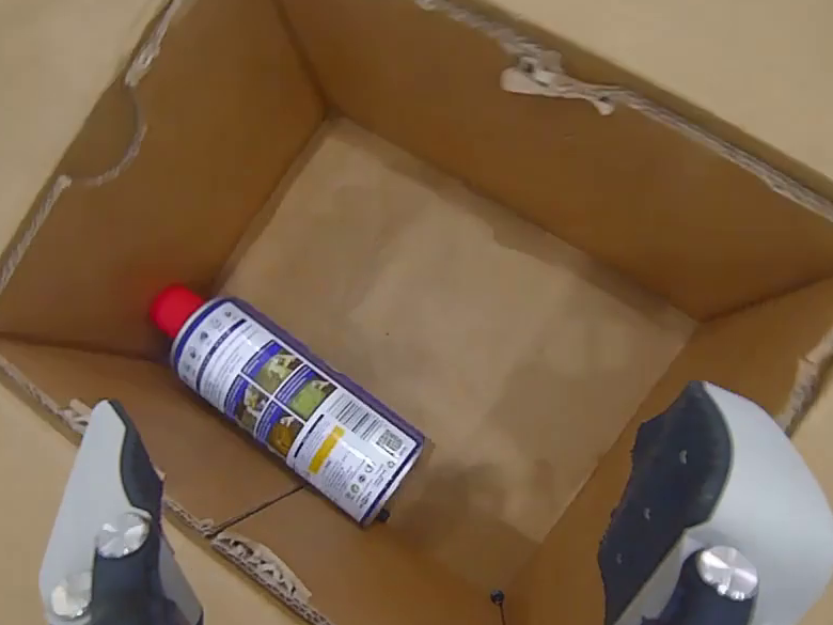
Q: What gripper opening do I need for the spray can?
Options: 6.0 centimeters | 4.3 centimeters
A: 6.0 centimeters
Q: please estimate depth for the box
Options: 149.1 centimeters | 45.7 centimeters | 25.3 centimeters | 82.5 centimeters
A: 25.3 centimeters
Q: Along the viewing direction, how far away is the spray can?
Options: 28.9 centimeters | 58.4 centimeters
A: 28.9 centimeters
